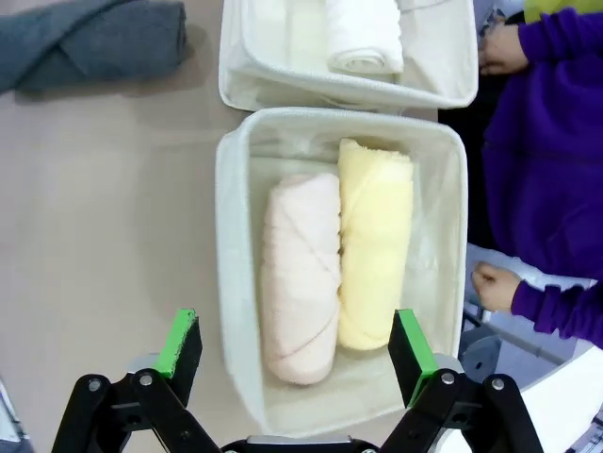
<question>What's the camera depth reading for the white towel at (363,36) in m? Tell me briefly.</question>
<answer>Looks like 0.294 m.</answer>
<question>The yellow towel at (374,241): how wide in m? Tell me briefly.</question>
<answer>About 0.069 m.</answer>
<question>dist the pale pink towel at (300,274) to the white towel at (363,36) in m? Tell me briefly.</question>
<answer>Just about 0.243 m.</answer>
